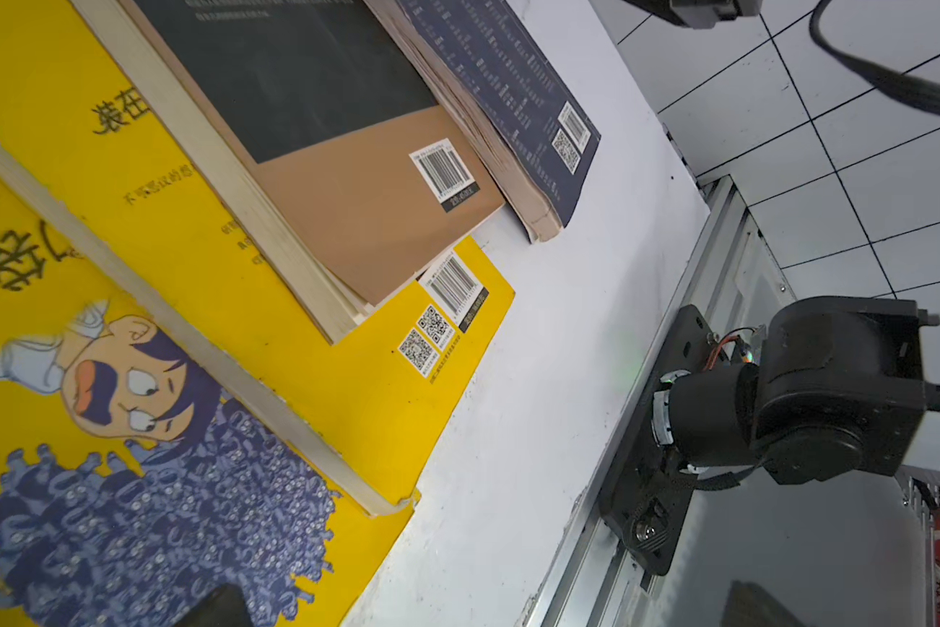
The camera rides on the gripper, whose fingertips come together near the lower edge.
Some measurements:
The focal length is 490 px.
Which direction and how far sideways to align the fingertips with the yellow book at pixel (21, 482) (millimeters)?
Left: 117 mm
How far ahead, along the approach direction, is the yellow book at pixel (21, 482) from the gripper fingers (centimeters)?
~3.3 cm
